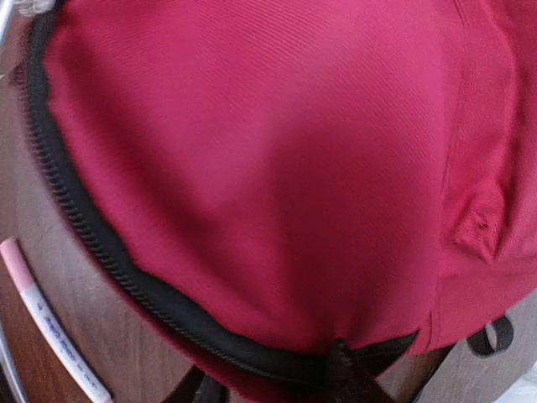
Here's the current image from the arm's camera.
Query: Relative to my fingertips, how far to the side is the pink-capped highlighter? (Unit: centimetres) Answer in a sentence.
Result: Centering the tool tip on the pink-capped highlighter calls for a sideways translation of 14.4cm left.
Query: If I'm looking through this camera, how far away is the pink-capped highlighter? (Unit: centimetres) Answer in a sentence.
Result: The estimated depth of the pink-capped highlighter from the camera is 11.9cm.
